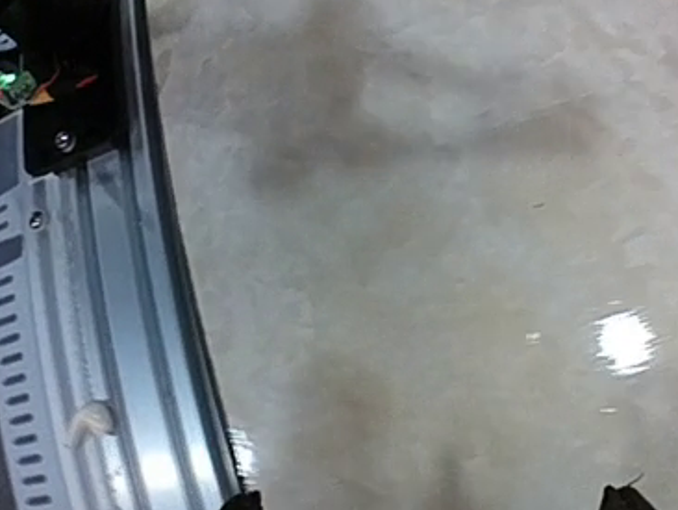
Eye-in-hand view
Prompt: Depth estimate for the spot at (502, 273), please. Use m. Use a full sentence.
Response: The distance from the camera to the spot at (502, 273) is 0.268 metres.

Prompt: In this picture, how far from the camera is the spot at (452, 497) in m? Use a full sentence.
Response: From the viewpoint of this photo, the spot at (452, 497) is 0.254 metres away.

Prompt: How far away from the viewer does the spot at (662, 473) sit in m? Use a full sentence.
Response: The spot at (662, 473) lies at roughly 0.233 metres from the camera.

